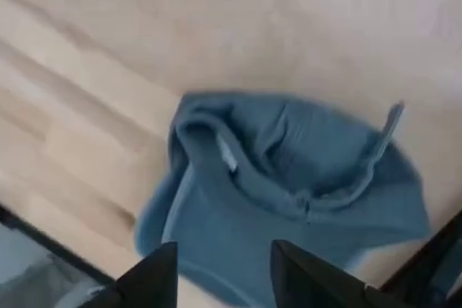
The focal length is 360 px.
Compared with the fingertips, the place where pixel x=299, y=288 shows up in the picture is lower.
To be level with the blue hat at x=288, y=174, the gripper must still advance 20.7 cm.
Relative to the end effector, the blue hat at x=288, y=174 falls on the right.
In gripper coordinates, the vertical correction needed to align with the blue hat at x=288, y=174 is 3.9 cm down.
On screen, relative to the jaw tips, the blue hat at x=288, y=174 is higher.
